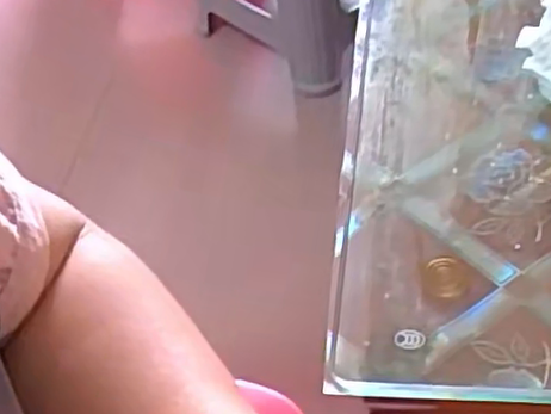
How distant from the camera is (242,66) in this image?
125.6 centimetres

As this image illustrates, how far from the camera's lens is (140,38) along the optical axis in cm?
141.0

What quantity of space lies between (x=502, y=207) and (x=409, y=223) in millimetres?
47

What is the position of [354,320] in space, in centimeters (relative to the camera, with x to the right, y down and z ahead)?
(3.6, 5.1, 34.9)

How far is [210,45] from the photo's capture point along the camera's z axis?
4.210 feet

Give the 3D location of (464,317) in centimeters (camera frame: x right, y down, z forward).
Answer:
(8.4, 4.9, 34.1)

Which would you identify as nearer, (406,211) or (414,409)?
(414,409)

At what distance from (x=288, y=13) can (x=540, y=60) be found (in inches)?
32.00

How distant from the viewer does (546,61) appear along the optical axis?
16.20 inches

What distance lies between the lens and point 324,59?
1.190m

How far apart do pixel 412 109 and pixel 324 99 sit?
2.566 feet

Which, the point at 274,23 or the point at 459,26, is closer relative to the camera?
the point at 459,26

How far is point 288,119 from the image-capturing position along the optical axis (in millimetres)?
1228

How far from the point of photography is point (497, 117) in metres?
0.416

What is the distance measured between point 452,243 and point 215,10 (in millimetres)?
950

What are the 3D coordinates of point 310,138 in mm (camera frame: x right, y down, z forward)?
(56, -103, 1216)

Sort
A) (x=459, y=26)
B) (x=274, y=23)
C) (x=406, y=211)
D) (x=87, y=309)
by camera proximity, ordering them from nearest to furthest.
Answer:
(x=87, y=309), (x=406, y=211), (x=459, y=26), (x=274, y=23)

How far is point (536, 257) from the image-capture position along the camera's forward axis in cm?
35.6

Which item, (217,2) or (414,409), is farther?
(217,2)

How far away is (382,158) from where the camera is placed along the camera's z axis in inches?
16.15

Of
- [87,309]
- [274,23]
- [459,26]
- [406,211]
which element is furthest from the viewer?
[274,23]

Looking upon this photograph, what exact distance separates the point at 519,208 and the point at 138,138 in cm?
110.3

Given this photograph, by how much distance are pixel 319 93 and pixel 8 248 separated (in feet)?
3.114
